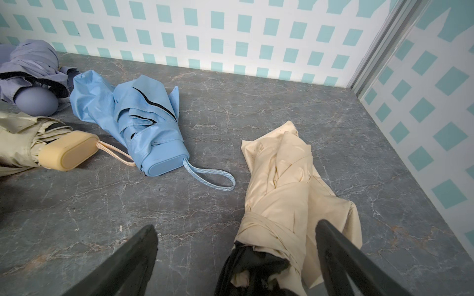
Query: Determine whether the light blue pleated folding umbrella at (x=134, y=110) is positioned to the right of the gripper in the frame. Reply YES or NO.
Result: NO
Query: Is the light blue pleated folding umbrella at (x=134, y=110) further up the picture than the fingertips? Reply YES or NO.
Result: YES
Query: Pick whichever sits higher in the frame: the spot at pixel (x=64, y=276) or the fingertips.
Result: The fingertips
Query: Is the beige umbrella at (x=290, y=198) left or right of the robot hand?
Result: Right
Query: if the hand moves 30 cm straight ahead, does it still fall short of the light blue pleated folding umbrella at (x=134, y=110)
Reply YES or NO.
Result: NO
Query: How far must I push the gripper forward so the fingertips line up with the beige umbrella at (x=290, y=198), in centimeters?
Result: 5.0 cm
